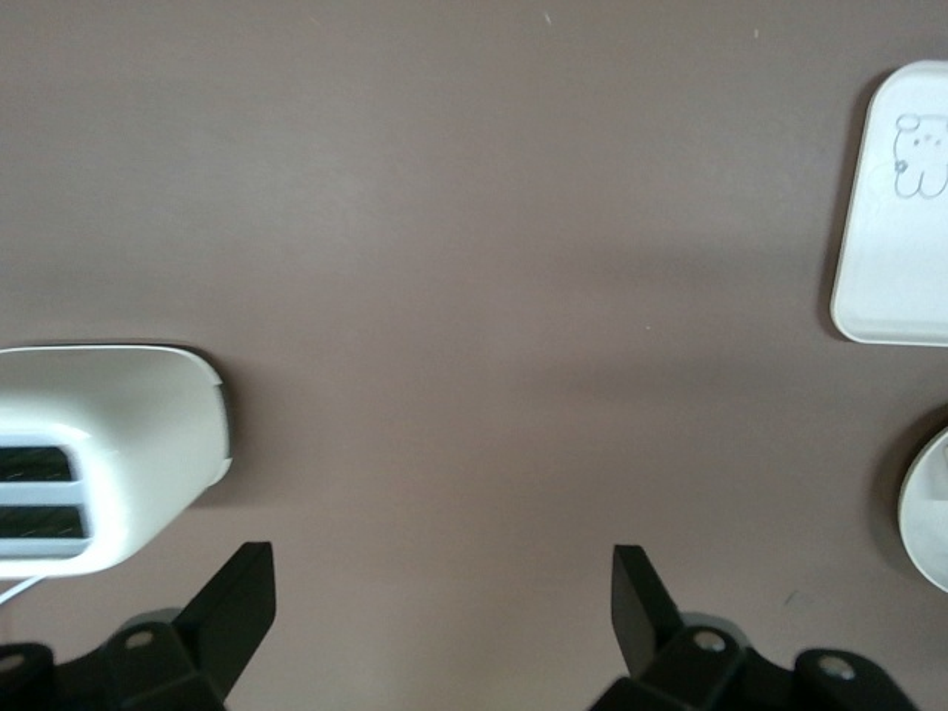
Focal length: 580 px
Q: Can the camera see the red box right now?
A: No.
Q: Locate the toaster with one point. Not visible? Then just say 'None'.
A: (104, 461)
